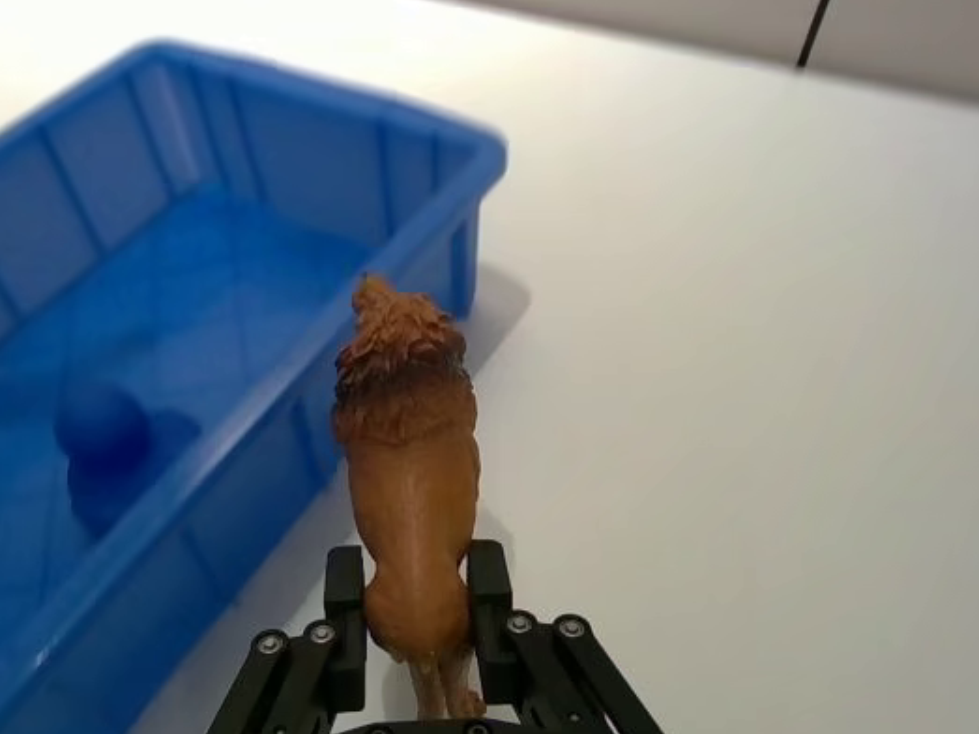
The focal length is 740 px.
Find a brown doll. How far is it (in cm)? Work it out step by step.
Position in the image: (401, 427)
Edge pixels: (351, 501), (478, 493)
Size in pixels = sqrt((478 - 351)^2 + (501 - 493)^2) = 127 px
Physical size ≈ 2.9 cm
Depth = focal length * physical size / size in pixels = 740 * 2.9 / 127 = 16.9 cm
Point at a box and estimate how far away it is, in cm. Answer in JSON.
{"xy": [324, 90], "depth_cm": 28.6}
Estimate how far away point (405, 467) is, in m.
0.16
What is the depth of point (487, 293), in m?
0.31
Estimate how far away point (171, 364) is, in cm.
29.5
